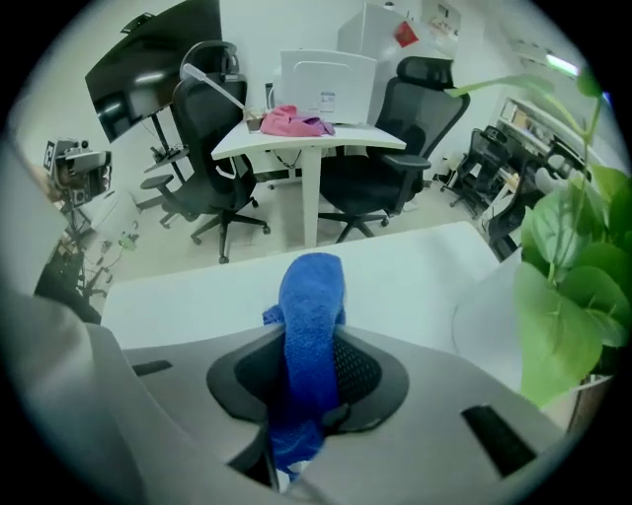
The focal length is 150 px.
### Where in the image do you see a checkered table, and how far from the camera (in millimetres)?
Not in the image.

### depth of the surface at 341,170
About 720 mm.

### Which lies at the greater depth: the surface at 230,132 or the blue cloth?
The surface at 230,132.

